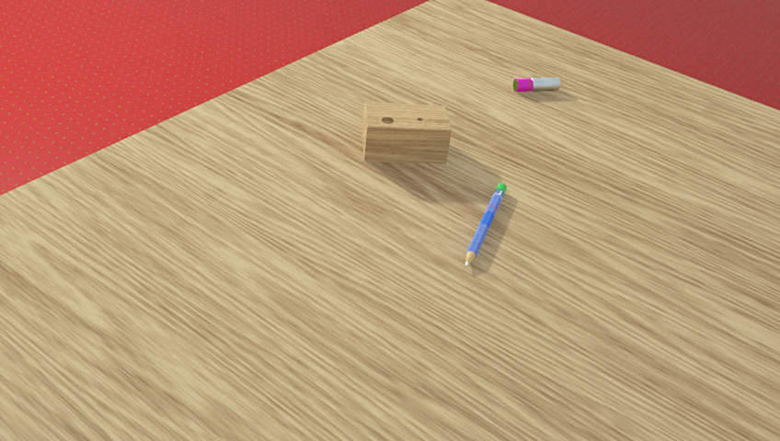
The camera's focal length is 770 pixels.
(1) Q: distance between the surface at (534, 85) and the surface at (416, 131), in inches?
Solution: approximately 8.1 inches
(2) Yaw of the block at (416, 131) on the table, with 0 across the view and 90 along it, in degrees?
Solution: approximately 4 degrees
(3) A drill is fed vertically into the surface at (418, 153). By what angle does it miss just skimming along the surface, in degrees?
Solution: approximately 0 degrees
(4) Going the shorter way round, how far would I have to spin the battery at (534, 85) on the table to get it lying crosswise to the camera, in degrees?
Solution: approximately 14 degrees
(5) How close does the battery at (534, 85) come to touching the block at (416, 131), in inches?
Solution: approximately 5.3 inches
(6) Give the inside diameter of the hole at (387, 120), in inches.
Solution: approximately 0.5 inches
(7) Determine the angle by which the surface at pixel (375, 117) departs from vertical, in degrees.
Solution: approximately 90 degrees
